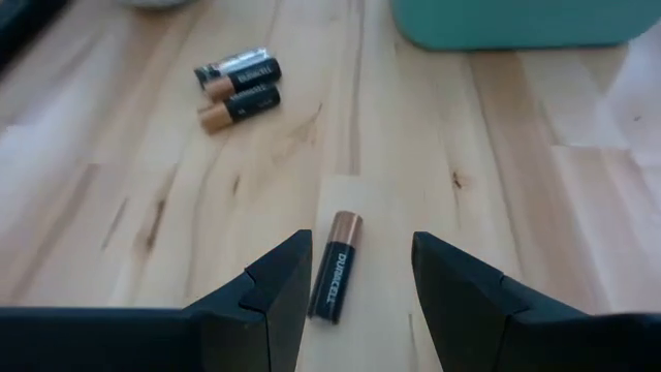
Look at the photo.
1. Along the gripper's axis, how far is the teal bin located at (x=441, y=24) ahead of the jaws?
141mm
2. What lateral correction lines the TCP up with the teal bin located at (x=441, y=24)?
59mm to the right
